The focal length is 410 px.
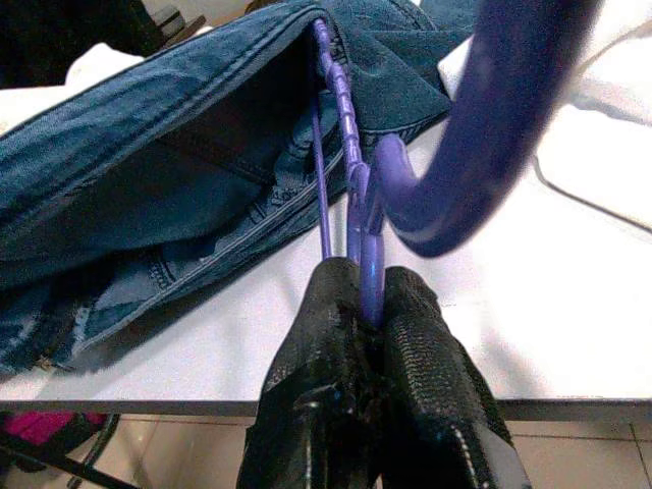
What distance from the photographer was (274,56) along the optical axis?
0.201 metres

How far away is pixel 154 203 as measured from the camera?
0.690ft

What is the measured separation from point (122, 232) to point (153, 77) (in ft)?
0.275

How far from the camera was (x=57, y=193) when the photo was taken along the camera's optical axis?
16.3cm

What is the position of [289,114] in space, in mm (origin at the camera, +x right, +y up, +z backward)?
(-21, 71, -227)

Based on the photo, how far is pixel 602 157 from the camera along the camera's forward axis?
7.24 inches

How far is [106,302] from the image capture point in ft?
0.769

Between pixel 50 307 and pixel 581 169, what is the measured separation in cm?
28.8

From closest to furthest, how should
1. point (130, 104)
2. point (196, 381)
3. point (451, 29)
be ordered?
point (130, 104) < point (196, 381) < point (451, 29)

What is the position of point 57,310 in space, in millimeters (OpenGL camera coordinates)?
(-156, -39, -234)

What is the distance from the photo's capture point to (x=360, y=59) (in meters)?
0.217

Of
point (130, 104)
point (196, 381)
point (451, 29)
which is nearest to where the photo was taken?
point (130, 104)

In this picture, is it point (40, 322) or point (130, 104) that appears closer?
point (130, 104)

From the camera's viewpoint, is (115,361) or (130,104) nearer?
(130,104)

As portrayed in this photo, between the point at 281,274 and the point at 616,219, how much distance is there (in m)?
0.162

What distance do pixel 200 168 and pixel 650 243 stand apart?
20.1 cm

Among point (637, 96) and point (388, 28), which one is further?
point (388, 28)

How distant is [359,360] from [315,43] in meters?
0.181

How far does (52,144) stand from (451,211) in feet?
0.541

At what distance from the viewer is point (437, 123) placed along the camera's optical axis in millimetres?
265

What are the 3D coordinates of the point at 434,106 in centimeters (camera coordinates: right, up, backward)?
(6.4, 8.2, -24.7)

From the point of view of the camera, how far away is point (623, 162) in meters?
0.178

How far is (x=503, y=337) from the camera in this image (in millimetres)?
157
